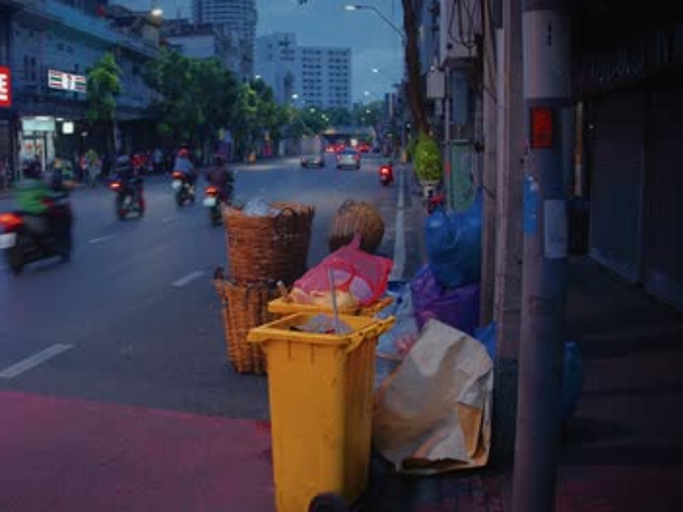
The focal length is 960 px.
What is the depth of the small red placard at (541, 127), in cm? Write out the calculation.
Opposite edges: (541, 106), (542, 148)
Physical span ≈ 18.1 cm
Span in pixels = √((542 − 541)² + (148 − 106)²) = 42 px
Depth = focal length × physical span ÷ span in pixels = 960 × 18.1 ÷ 42 = 413.7 cm
